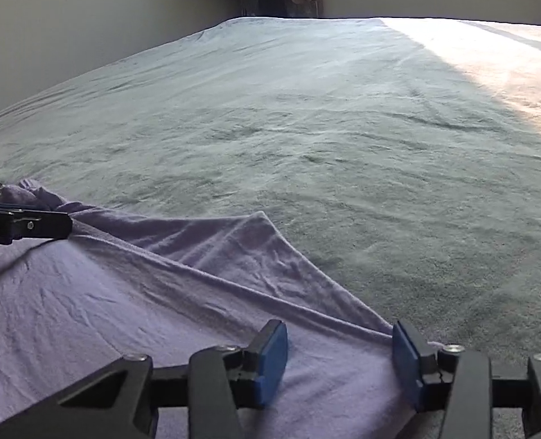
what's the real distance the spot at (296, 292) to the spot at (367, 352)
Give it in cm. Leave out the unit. 6.0
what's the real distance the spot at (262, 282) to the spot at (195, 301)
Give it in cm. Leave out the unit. 3.4
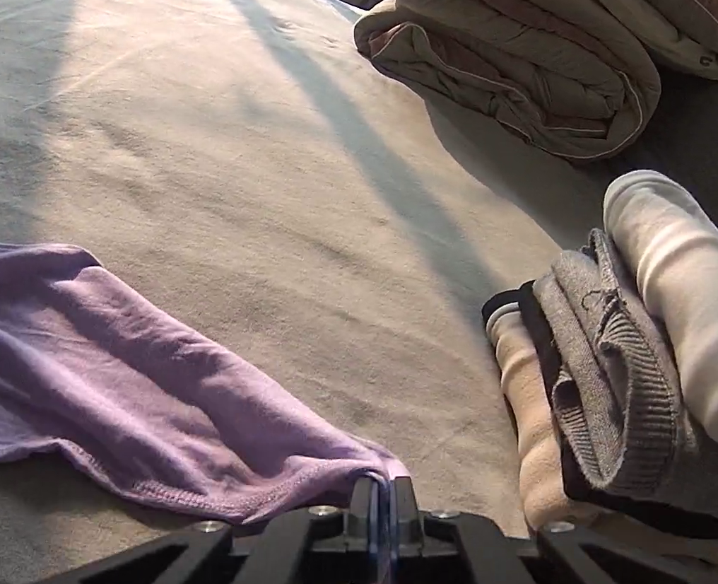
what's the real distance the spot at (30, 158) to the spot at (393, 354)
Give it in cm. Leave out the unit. 25.5
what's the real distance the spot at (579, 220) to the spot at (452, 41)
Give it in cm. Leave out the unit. 37.5
